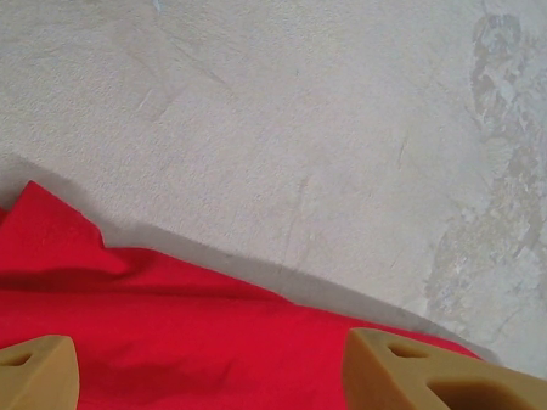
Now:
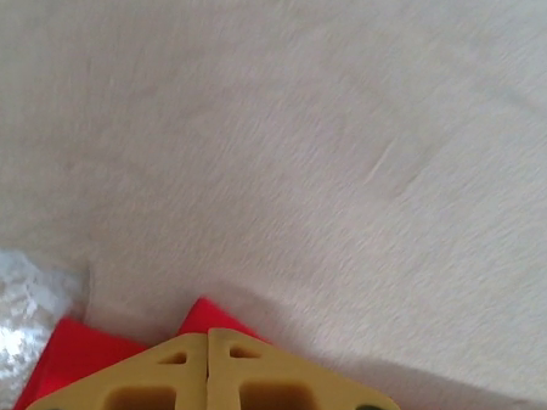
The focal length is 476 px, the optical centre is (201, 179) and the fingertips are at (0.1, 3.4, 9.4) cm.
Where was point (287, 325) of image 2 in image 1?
[92, 195]
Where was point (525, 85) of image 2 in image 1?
[217, 69]
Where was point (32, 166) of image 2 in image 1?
out of view
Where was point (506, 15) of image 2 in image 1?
[205, 32]
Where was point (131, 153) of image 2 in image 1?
[1, 74]
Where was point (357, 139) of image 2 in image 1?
[132, 85]
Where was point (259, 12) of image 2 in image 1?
[80, 7]
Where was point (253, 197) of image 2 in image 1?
[73, 111]
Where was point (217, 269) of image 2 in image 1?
[50, 154]
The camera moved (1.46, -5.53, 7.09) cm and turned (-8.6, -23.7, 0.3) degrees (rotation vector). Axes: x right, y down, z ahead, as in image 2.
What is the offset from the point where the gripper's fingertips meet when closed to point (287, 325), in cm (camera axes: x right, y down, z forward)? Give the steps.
Match in image 1: (92, 195)
Lens distortion: small
Corrected for the turn = (92, 195) rotated by (8.6, 23.7, -0.3) degrees = (292, 122)
Parallax in y = 122 - 325 = -203 px
Pixels from centre = 122 - 179 = -57 px
Depth = (focal length × move down - pixels from centre × move ahead) / parallax = (476 × (-5.53) - (-57) × 7.09) / (-203) = (-2632.28 - (-404.13)) / (-203) = -2228.15 / (-203) = 11.0 cm
Right of the camera = (x - centre x) × depth / focal length = (287 - 201) × 11.0 / 476 = 2.0 cm
Down from the camera = (y - centre y) × depth / focal length = (325 - 179) × 11.0 / 476 = 3.4 cm
From the fingertips = (right, down, depth) - fingertips = (2.0, 3.4, 11.0) - (0.1, 3.4, 9.4) = (1.9, 0.0, 1.6) cm
Between the fingers? maybe
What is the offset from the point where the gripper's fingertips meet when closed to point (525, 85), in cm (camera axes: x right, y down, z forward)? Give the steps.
Match in image 1: (217, 69)
Lens distortion: small
Corrected for the turn = (217, 69) rotated by (8.6, 23.7, -0.3) degrees = (435, -29)
Parallax in y = -29 - 85 = -114 px
Pixels from centre = -29 - 179 = -208 px
Depth = (focal length × move down - pixels from centre × move ahead) / parallax = (476 × (-5.53) - (-208) × 7.09) / (-114) = (-2632.28 - (-1474.72)) / (-114) = -1157.56 / (-114) = 10.2 cm
Right of the camera ≈ 7.1 cm
Down from the camera ≈ -2.0 cm
From the fingertips = (right, down, depth) - fingertips = (7.1, -2.0, 10.2) - (0.1, 3.4, 9.4) = (7.0, -5.4, 0.8) cm
Between the fingers? no
